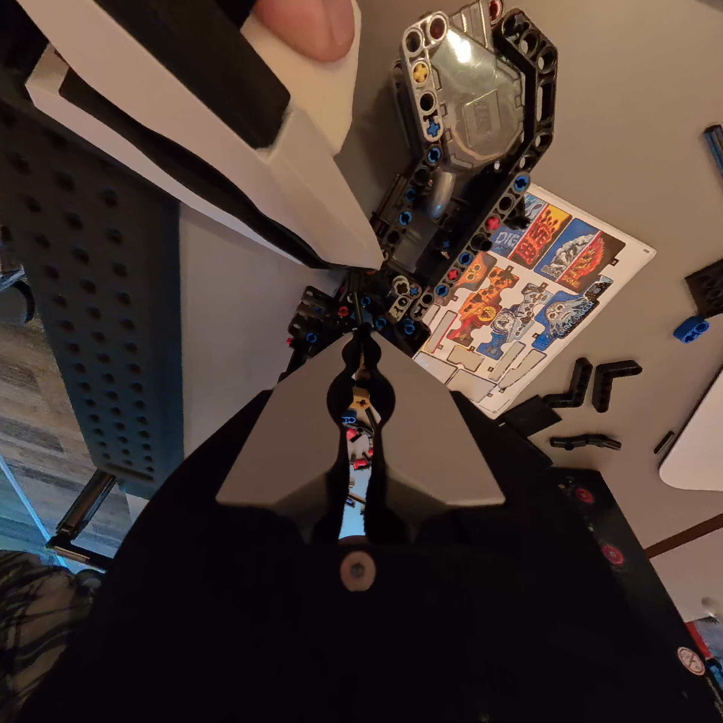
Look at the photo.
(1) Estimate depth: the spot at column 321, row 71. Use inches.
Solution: 3 inches
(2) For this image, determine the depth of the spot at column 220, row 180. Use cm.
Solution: 10 centimetres
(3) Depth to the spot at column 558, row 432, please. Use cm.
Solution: 25 centimetres
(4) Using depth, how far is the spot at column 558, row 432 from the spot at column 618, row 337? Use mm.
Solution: 91 millimetres
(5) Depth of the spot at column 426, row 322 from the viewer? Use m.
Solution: 0.21 metres
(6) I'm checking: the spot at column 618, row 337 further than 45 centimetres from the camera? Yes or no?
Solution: No
